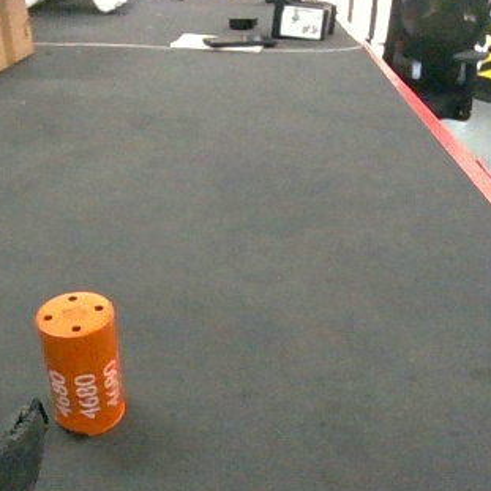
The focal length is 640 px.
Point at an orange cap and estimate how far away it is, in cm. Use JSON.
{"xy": [84, 365], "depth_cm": 36.2}
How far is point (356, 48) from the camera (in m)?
1.473
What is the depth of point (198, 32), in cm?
162.3
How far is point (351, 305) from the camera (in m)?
0.529
